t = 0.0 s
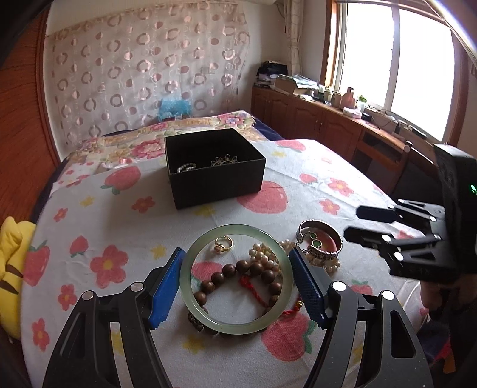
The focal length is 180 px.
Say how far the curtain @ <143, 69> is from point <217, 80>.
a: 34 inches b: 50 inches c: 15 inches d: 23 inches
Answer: a
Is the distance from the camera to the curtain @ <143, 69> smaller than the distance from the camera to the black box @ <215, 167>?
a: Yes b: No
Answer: b
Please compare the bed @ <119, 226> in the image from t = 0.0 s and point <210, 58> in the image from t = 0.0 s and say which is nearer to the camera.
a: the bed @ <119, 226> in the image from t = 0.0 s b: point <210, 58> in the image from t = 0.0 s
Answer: a
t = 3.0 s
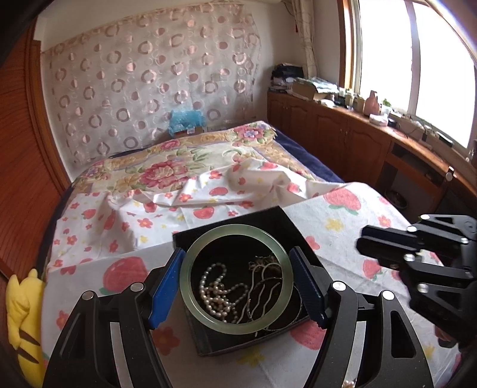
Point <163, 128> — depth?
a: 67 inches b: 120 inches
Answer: a
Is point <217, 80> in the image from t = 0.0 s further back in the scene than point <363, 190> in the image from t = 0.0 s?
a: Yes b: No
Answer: a
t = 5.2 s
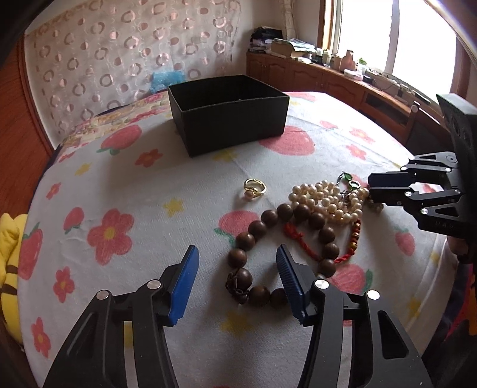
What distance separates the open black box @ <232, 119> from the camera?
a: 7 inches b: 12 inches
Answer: a
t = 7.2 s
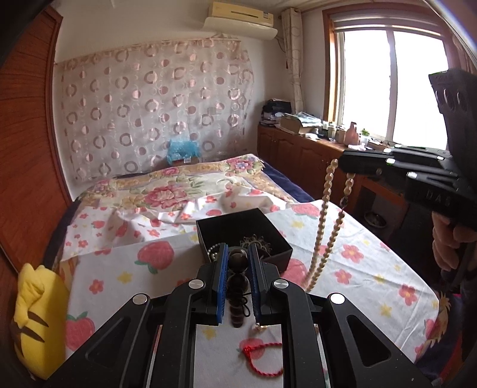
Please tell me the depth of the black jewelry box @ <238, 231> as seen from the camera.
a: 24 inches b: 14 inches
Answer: b
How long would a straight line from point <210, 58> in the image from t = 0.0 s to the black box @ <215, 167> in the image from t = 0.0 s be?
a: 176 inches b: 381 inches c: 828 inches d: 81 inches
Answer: d
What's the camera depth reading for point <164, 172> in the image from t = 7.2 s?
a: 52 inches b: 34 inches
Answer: a
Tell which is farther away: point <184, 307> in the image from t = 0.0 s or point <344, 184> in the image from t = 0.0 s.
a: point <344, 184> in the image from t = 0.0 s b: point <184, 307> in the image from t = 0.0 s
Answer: a
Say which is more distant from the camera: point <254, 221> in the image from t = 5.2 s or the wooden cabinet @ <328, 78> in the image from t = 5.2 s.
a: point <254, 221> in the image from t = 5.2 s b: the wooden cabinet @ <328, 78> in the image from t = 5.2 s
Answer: b
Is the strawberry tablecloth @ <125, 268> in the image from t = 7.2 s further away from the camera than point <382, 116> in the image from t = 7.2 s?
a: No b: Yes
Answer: a
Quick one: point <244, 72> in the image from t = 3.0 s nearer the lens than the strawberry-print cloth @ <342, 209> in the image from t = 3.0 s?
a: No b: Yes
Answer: a
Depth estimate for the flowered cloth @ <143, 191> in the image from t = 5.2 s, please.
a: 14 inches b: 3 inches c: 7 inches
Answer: c
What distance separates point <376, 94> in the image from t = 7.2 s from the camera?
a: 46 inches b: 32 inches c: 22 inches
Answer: a
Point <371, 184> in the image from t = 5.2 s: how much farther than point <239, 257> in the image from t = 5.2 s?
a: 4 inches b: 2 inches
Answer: b
